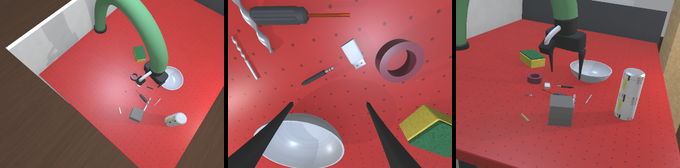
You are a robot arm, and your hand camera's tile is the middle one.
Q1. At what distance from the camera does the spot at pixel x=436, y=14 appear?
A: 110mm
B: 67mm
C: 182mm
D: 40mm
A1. A

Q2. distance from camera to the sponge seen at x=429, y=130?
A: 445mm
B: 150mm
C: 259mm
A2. B

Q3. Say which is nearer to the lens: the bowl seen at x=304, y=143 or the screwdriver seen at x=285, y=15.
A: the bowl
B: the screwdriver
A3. B

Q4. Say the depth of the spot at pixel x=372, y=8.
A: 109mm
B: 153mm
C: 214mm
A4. A

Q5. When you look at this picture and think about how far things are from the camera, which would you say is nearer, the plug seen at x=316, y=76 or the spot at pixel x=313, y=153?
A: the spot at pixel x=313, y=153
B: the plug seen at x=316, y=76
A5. B

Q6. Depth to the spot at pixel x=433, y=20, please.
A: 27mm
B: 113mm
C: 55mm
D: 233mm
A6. B

